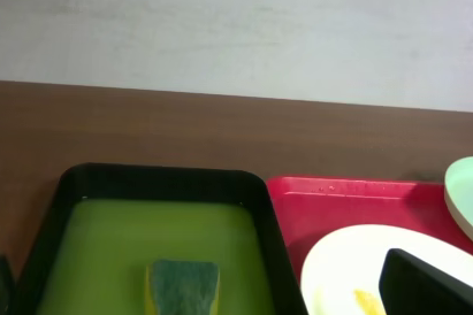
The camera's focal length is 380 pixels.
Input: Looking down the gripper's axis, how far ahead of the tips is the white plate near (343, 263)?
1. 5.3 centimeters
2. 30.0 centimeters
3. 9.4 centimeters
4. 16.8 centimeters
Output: 4
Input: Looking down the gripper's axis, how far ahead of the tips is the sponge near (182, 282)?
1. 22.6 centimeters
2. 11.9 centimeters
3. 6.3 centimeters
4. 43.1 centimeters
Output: 2
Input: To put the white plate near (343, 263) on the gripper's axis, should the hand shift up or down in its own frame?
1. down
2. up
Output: 1
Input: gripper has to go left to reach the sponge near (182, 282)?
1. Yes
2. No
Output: 1
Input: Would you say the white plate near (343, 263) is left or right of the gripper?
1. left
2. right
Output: 2
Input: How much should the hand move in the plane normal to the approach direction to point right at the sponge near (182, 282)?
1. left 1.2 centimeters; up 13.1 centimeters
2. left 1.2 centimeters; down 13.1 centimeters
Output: 2
